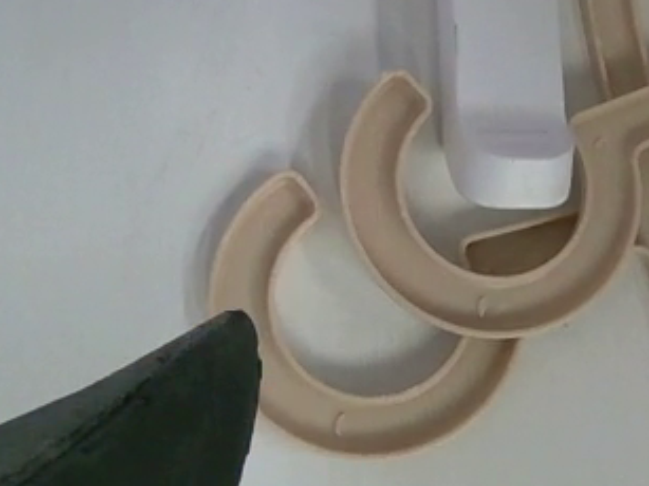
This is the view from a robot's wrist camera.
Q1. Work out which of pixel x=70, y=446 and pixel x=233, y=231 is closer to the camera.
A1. pixel x=70, y=446

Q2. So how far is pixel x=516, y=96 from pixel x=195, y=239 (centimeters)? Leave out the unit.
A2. 8.8

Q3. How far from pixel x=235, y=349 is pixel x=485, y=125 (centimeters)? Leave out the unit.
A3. 10.6

